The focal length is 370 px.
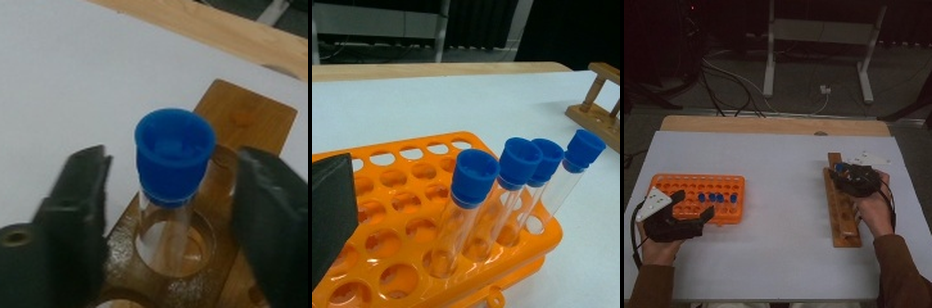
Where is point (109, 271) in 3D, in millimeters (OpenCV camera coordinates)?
(-10, 27, 84)

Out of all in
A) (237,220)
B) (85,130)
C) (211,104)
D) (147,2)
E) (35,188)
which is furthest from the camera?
(147,2)

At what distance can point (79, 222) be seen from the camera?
72mm

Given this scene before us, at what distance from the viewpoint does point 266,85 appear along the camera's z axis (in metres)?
0.29

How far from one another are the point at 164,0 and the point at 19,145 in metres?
0.25

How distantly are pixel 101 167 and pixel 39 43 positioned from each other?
0.24m

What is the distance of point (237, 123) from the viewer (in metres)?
0.14

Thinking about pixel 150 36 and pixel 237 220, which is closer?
pixel 237 220

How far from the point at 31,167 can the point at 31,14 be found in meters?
0.17

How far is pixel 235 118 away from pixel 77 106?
14.5 cm

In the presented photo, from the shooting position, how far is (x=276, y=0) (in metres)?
1.52

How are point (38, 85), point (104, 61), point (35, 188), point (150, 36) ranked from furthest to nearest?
point (150, 36) > point (104, 61) > point (38, 85) > point (35, 188)

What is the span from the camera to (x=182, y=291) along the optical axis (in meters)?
0.10

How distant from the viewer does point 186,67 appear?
295 millimetres

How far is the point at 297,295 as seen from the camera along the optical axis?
74 millimetres

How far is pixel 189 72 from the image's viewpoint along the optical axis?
291mm

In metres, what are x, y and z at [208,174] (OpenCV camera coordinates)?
(0.016, 0.006, 0.110)

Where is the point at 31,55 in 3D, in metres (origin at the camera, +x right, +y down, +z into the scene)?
(-0.097, -0.078, 0.289)

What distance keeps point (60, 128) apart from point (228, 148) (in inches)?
5.64

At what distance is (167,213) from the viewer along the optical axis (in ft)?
0.24

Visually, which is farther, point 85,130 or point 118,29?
point 118,29

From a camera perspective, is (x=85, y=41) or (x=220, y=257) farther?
(x=85, y=41)
